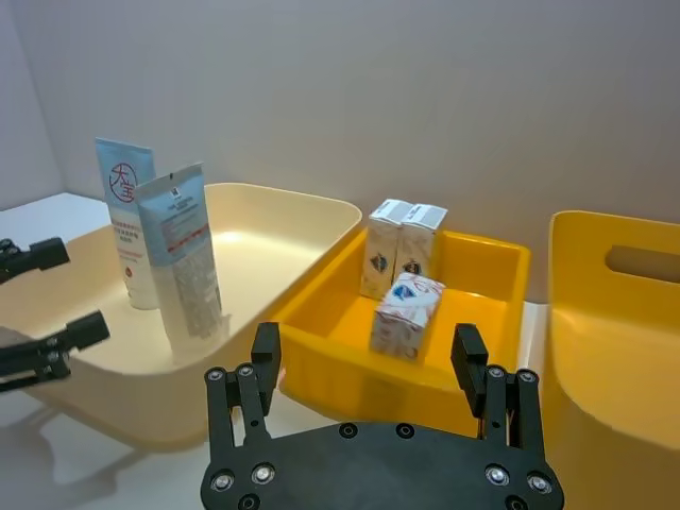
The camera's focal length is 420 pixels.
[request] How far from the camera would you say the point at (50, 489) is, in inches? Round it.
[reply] 11 in
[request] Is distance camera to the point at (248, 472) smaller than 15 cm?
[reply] yes
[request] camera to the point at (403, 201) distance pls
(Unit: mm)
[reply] 507 mm
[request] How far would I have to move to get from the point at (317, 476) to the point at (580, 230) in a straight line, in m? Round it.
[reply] 0.41 m
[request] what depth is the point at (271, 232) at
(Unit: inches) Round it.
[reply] 24 in
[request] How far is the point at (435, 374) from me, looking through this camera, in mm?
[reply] 275 mm
